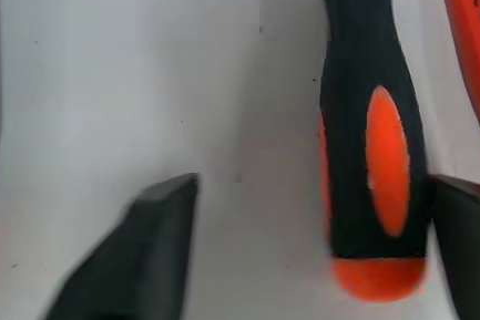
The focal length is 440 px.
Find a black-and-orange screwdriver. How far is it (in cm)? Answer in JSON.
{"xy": [367, 143], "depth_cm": 9.0}
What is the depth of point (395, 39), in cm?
9.9
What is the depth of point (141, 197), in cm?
8.9
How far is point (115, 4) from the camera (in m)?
0.121
